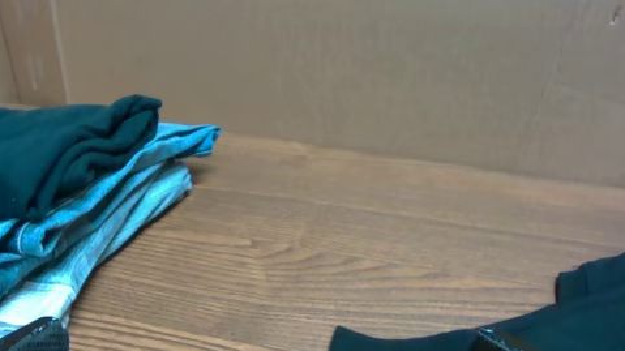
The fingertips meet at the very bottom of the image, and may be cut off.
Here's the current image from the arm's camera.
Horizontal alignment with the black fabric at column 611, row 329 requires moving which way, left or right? Hmm, right.
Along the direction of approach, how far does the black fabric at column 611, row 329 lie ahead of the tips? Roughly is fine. Approx. 17cm.
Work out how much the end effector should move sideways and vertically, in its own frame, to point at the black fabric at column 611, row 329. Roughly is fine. It's 25cm to the right and 16cm down in the gripper's frame.
